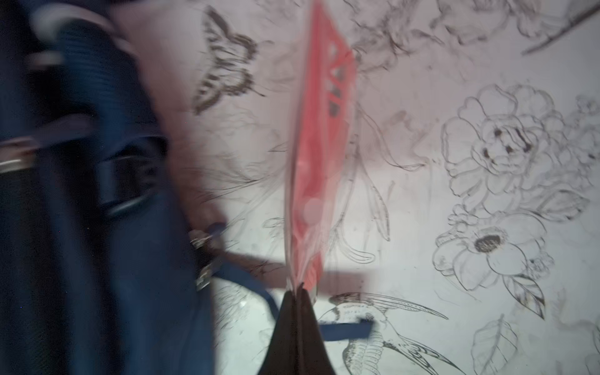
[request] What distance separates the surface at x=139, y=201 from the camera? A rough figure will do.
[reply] Estimated at 14cm.
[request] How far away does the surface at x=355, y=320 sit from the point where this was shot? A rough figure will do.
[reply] Estimated at 20cm.
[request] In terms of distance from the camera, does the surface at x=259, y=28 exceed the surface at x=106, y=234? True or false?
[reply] true
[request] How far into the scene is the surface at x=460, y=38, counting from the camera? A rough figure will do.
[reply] I'd estimate 19cm.
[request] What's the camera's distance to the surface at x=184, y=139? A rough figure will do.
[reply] Close to 20cm.
